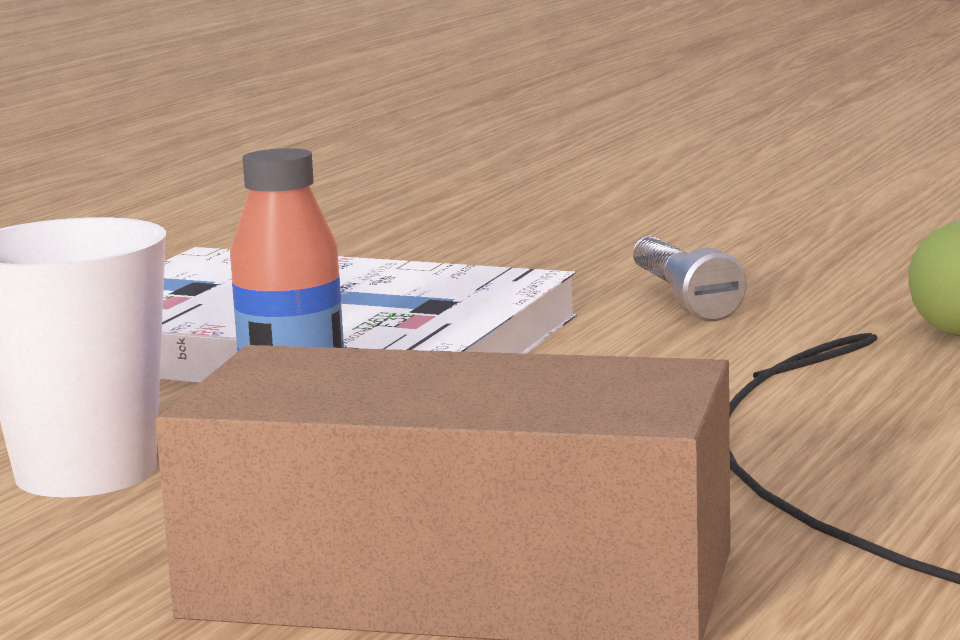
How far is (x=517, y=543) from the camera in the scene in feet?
2.213

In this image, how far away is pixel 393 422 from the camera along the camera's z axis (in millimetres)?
679

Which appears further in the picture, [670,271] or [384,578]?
[670,271]

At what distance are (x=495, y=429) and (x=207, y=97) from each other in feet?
4.157

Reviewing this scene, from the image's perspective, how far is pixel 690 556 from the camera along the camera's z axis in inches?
26.01

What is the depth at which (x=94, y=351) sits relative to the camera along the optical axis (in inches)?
32.30

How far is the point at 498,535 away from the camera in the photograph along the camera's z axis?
0.675 meters

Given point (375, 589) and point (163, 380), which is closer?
point (375, 589)

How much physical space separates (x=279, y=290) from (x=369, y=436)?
0.599 ft

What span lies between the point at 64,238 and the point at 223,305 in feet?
0.550

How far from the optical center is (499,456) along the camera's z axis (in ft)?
2.189

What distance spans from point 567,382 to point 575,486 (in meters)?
0.061

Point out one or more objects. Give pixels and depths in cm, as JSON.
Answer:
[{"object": "cup", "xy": [81, 352], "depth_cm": 81.9}]

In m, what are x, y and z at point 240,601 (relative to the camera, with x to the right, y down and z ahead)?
(-0.086, 0.101, 0.707)

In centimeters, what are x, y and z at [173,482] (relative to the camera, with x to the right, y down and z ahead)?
(-10.9, 5.8, 70.0)

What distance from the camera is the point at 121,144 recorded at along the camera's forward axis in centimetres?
165.6

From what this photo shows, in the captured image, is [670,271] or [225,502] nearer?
[225,502]

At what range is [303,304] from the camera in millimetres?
849
